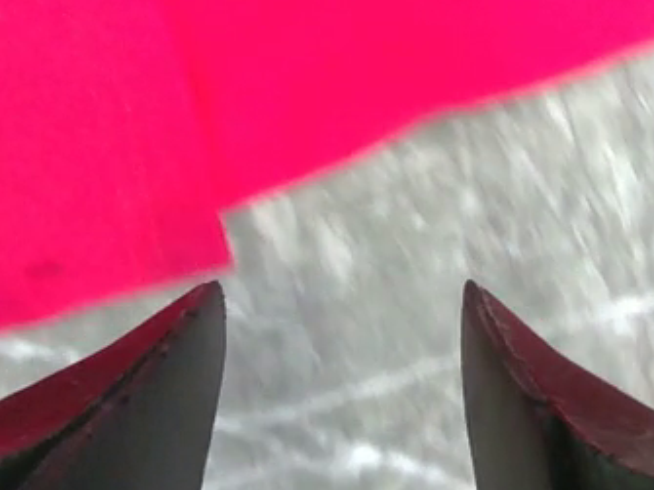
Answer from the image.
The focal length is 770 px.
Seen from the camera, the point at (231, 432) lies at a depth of 24.5 cm.
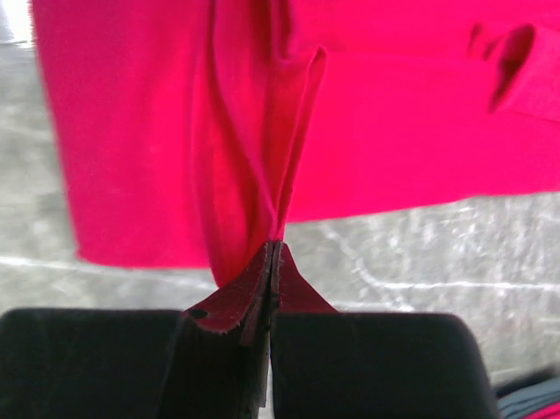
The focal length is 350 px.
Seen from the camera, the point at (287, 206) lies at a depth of 23.3 cm.
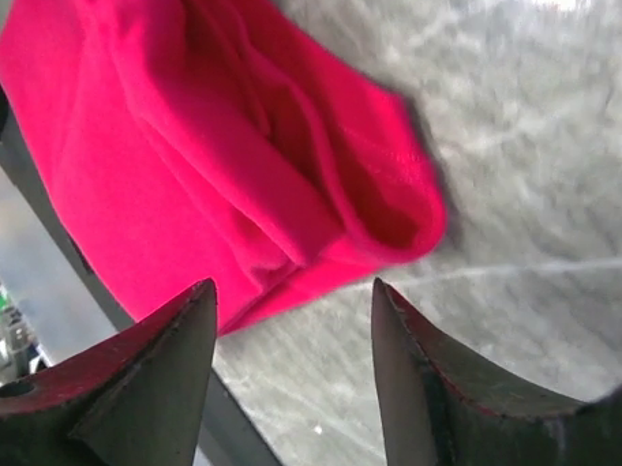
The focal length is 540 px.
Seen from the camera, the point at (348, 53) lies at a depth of 17.0 cm.
